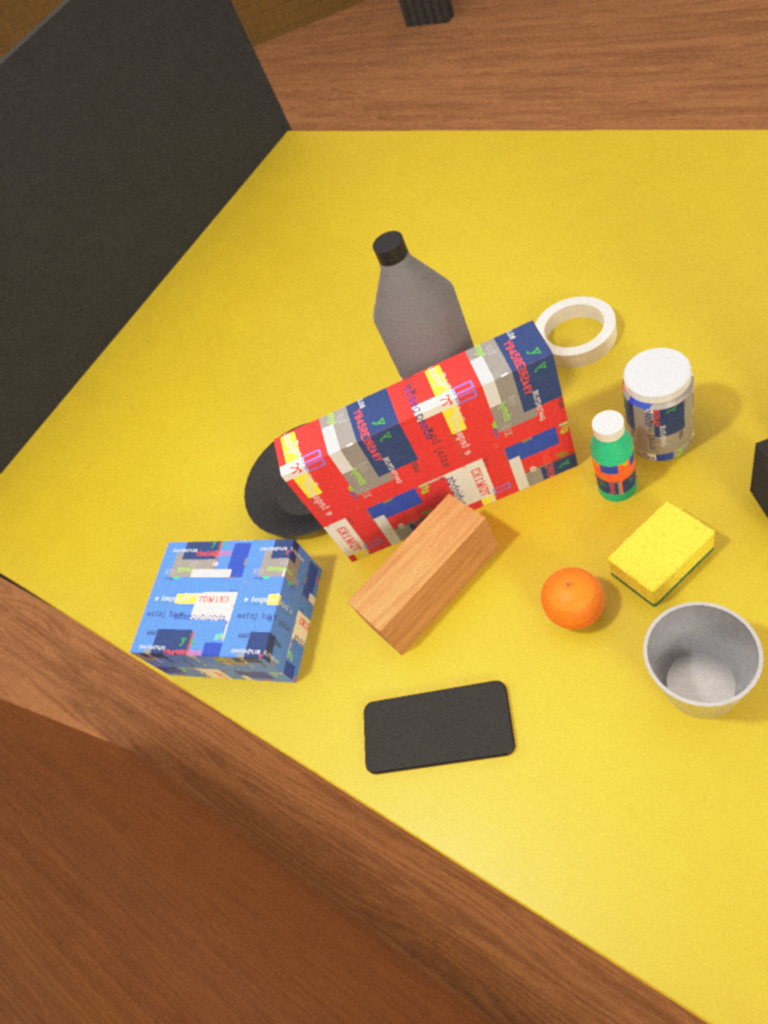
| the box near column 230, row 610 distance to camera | 31.3 in |
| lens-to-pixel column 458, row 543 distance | 29.5 in |
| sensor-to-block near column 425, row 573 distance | 29.3 in |
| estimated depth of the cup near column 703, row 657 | 26.4 in |
